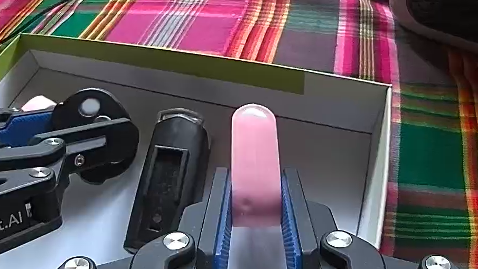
Is the pink capsule less than 28 millimetres wide from edge to edge? (Y/N) Y
To reach the pink capsule, does the black oblong case at 170,173 need to go left or right, judging by the image? right
